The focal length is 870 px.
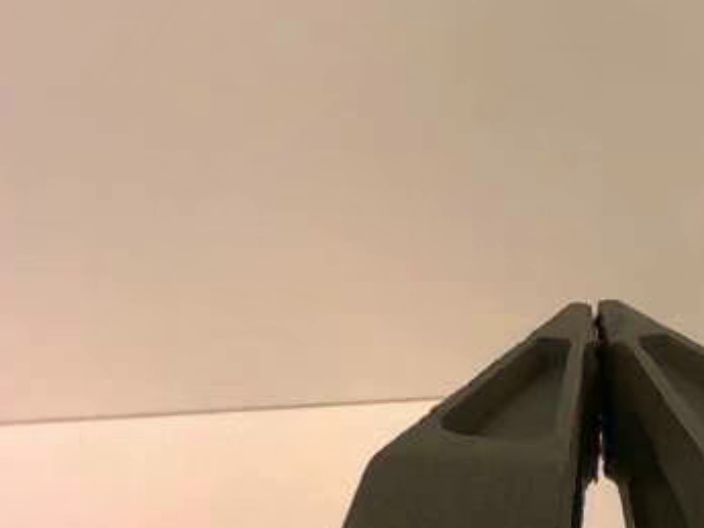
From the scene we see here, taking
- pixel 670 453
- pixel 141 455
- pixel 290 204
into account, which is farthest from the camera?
pixel 141 455

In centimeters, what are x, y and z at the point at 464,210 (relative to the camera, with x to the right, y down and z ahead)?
(7.0, -3.3, 53.6)

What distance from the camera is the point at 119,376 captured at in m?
0.654

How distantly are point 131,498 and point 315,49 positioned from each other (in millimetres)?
316

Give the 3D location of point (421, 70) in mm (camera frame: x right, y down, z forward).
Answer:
(40, -112, 496)

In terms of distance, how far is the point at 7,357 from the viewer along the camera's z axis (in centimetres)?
66.5

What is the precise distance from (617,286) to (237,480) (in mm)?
276

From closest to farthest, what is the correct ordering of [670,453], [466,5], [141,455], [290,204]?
1. [670,453]
2. [466,5]
3. [290,204]
4. [141,455]

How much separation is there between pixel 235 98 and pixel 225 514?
0.847ft

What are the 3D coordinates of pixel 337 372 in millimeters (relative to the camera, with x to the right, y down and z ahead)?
(-6, 73, 617)

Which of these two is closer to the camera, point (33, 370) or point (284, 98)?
point (284, 98)

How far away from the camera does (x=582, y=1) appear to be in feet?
1.493

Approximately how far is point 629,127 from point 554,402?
423mm

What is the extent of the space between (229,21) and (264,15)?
0.021 meters

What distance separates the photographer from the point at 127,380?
655mm

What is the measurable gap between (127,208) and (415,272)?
18.4 cm

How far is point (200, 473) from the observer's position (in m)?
0.616

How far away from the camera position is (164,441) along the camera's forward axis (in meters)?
0.653

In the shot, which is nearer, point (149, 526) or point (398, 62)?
point (398, 62)

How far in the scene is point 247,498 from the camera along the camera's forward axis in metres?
0.589

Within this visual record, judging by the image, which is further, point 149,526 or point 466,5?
point 149,526

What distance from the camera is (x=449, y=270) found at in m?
0.558

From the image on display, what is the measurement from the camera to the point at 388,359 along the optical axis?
603 millimetres
